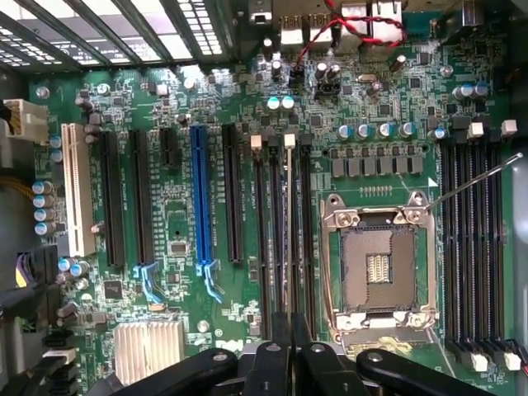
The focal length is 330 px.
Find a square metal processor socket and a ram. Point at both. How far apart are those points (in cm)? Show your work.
Square metal processor socket: at (379, 264), depth ≈ 21.9 cm
Ram: at (286, 239), depth ≈ 21.8 cm
Gap in the image plane ≈ 6.5 cm
Depth gap = 21.9 - 21.8 = 0.1 cm
Straight-line distance = sqrt(gap in the image plane^2 + depth gap^2) = sqrt(6.5^2 + 0.1^2) = 6.5 cm
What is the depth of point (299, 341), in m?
0.108
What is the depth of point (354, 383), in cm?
7.8
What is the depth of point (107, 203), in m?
0.214
